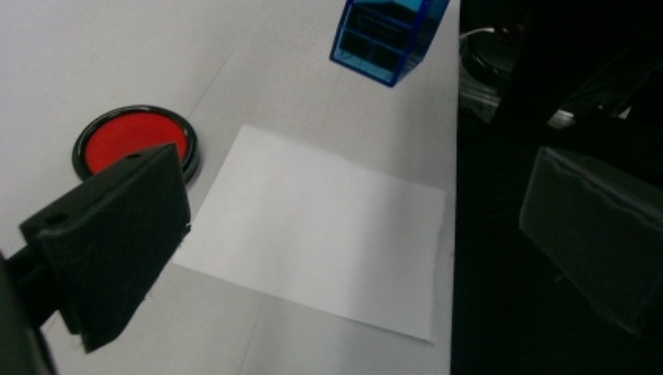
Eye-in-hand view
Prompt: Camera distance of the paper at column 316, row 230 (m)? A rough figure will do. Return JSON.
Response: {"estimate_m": 0.21}

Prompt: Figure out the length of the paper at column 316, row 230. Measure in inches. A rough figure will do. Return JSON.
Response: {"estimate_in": 6}

